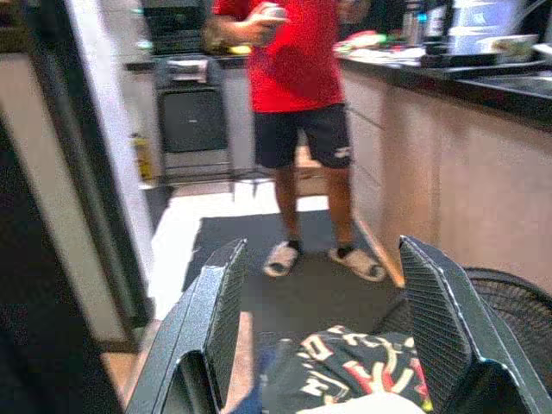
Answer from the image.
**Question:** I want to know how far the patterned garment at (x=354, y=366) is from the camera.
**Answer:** 451 mm

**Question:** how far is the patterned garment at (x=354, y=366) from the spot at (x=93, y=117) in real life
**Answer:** 874 mm

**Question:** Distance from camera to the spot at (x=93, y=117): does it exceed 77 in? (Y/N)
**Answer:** N

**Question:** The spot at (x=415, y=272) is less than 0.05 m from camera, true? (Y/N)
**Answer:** N

